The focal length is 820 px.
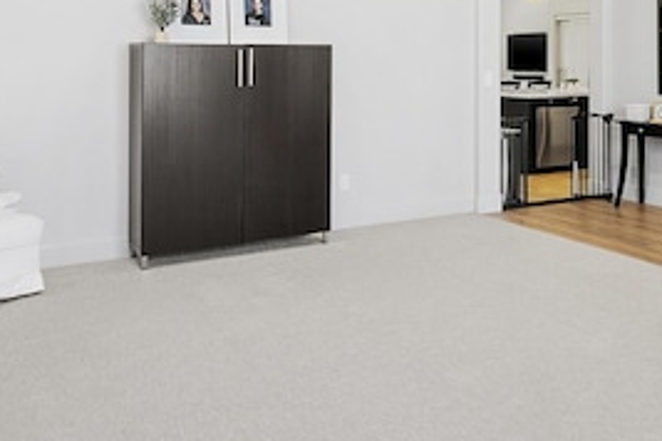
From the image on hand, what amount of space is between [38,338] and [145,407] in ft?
3.38

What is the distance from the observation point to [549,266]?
15.2 feet

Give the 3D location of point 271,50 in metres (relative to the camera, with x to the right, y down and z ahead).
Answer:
(-0.35, -1.05, 5.13)

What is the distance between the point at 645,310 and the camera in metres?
3.74

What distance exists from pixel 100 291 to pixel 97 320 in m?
0.54

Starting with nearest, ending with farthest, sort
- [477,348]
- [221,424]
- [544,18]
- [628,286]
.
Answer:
[221,424] < [477,348] < [628,286] < [544,18]

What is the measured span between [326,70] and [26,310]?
2.14 metres

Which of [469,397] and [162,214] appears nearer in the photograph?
[469,397]

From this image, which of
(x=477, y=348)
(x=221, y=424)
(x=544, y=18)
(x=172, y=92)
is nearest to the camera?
(x=221, y=424)

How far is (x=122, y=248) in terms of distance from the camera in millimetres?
5379

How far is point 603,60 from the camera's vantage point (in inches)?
262

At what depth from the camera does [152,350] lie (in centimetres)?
365

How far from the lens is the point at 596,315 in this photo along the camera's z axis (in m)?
3.72

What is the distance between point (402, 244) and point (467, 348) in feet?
6.59

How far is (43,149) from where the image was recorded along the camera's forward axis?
5092 millimetres

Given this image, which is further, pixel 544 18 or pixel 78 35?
pixel 544 18

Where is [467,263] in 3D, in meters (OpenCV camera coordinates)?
(0.80, 0.25, 4.80)

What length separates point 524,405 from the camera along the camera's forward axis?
112 inches

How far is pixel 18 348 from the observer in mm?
3796

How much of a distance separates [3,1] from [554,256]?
11.3 ft

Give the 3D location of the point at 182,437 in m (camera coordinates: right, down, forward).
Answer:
(-0.44, 0.66, 2.82)

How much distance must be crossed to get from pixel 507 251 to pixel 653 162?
218cm

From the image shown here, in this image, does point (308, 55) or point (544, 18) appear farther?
point (544, 18)
